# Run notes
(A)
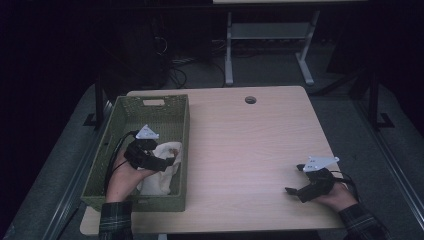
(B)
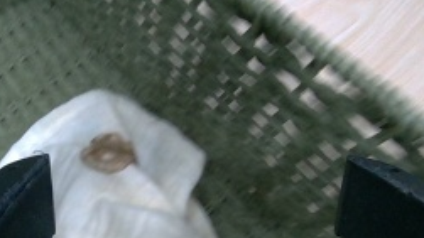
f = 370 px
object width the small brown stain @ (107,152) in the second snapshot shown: 0.026 m
